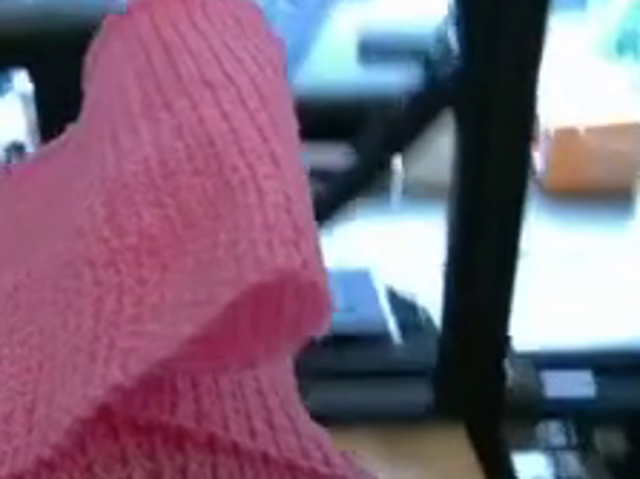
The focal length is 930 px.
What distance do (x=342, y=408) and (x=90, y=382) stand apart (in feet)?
1.741

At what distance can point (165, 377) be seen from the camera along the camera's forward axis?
0.093 metres

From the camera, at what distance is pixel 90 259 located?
4.20 inches

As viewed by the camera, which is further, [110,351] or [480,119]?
[480,119]

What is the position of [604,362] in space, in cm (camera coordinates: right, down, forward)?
(18.7, 8.5, 66.9)

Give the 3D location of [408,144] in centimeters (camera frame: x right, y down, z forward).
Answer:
(4.6, -5.2, 55.0)

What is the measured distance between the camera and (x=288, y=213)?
4.08 inches

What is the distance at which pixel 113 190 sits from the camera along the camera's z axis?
0.112 metres

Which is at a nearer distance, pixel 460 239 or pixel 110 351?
pixel 110 351

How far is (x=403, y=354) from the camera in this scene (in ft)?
2.183

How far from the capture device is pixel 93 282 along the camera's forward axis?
10.4 centimetres

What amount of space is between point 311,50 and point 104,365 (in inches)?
39.01

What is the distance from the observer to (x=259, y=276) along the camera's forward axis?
0.313 feet

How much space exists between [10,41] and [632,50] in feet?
9.449

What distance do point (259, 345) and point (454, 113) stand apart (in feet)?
1.499

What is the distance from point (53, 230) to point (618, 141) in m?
3.146

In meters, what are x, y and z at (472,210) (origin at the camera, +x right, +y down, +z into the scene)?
(0.083, -0.015, 0.558)

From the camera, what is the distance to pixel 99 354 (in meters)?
0.095

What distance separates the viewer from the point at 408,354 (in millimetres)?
665

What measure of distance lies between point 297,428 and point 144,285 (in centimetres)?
2.3

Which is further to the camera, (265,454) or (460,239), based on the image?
(460,239)
